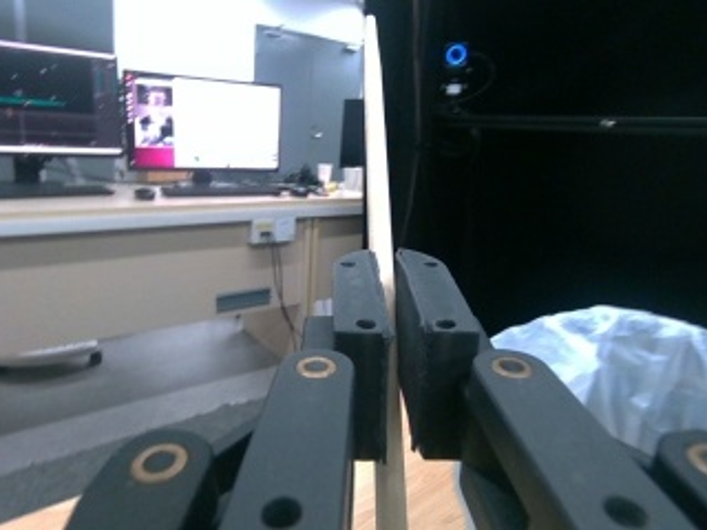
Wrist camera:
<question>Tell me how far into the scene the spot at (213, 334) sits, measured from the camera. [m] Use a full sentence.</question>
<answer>Along the camera's viewing axis, the spot at (213, 334) is 2.223 m out.</answer>
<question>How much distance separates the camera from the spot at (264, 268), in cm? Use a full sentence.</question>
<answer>The range from the camera to the spot at (264, 268) is 171.6 cm.</answer>
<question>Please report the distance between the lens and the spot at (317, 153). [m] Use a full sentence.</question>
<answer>Along the camera's viewing axis, the spot at (317, 153) is 4.930 m out.</answer>
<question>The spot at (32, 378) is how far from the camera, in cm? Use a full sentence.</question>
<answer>Seen from the camera, the spot at (32, 378) lies at a depth of 171.3 cm.</answer>
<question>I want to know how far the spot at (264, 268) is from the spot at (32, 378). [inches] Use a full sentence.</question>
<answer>distance from the spot at (264, 268) to the spot at (32, 378) is roughly 37.8 in</answer>
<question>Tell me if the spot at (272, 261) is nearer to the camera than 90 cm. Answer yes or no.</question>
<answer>no</answer>
